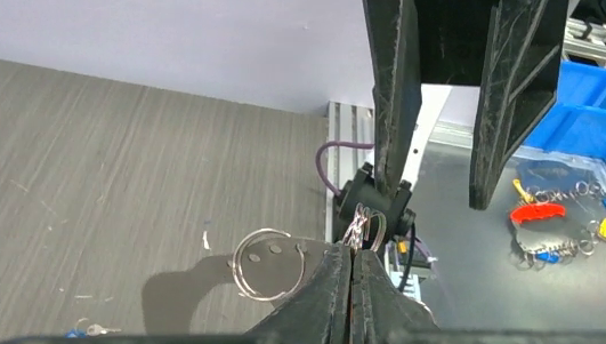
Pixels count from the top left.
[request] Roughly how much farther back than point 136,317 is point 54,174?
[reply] 12.1 cm.
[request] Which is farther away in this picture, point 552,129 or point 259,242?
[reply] Point 552,129.
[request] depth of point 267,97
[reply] 85.8 cm.
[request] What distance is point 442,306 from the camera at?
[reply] 61.7 cm.
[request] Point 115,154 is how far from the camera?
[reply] 71.4 cm.
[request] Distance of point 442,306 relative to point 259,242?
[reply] 25.1 cm.
